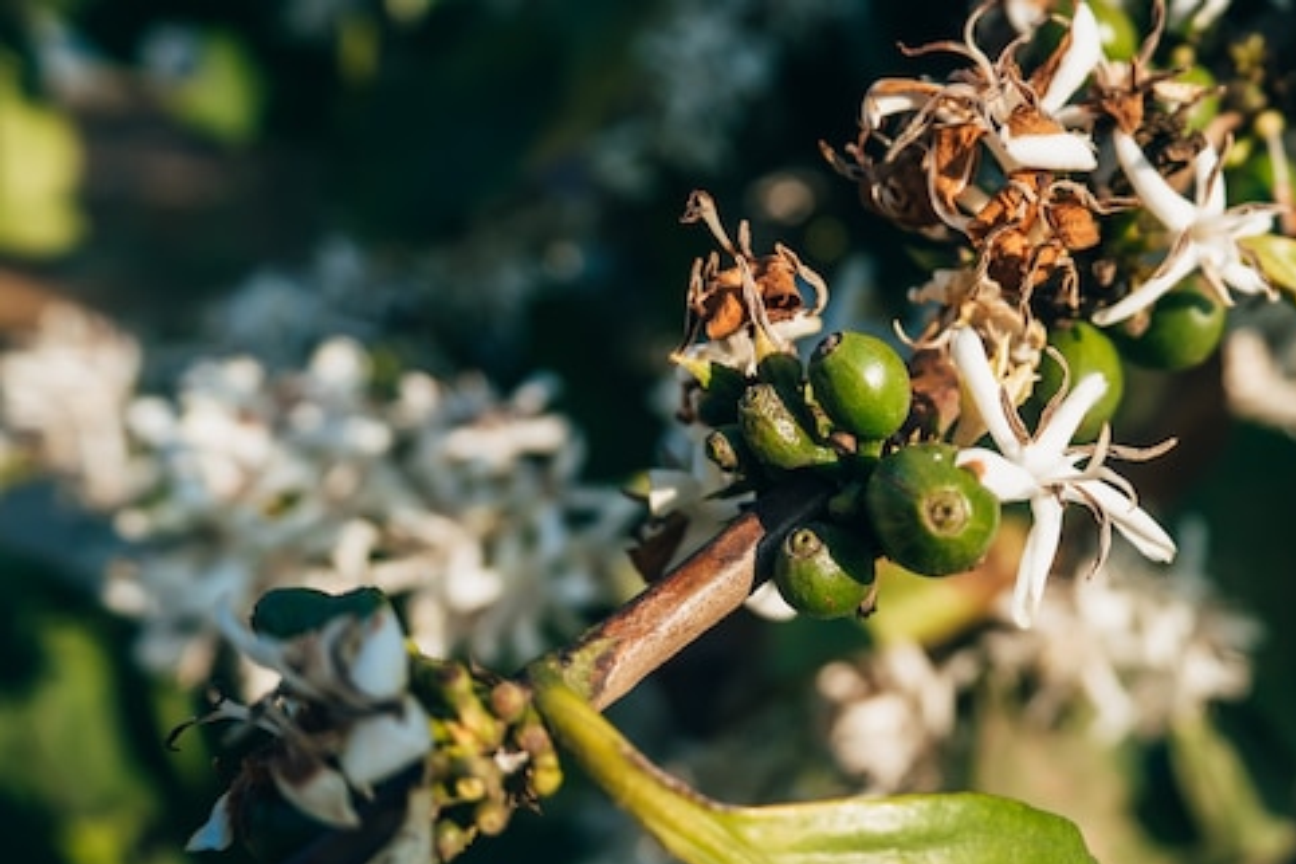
Question: Let me check the distance from the small white flower cluster at pixel (x=1050, y=473) to the green coffee cherry at pixel (x=929, y=511). A rough figure will do.
Answer: About 22 millimetres apart.

Question: Width across the green coffee cherry at pixel (x=929, y=511), please. A rough figure will do.
Answer: Looks like 13 millimetres.

Question: Estimate the distance from the camera to the green coffee cherry at pixel (x=929, y=511). A rough figure will do.
Answer: Close to 217 millimetres.

